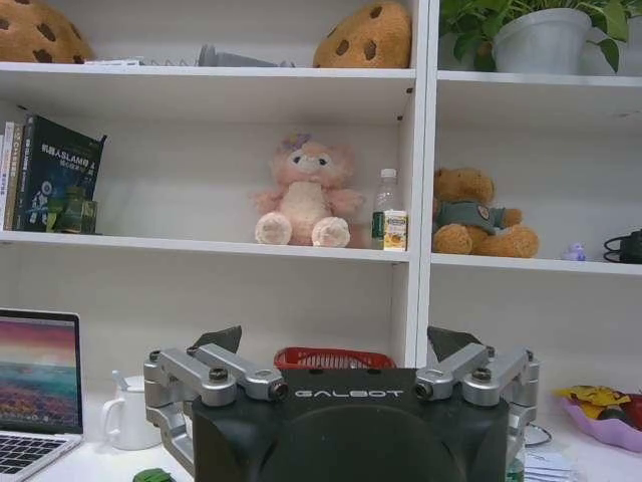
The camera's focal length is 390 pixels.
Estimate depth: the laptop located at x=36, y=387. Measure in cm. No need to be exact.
62

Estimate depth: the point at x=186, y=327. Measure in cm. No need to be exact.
96

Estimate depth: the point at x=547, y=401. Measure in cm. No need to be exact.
91

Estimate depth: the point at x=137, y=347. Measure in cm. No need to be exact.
97

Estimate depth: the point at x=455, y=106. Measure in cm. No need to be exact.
83

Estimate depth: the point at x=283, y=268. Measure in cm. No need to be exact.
96

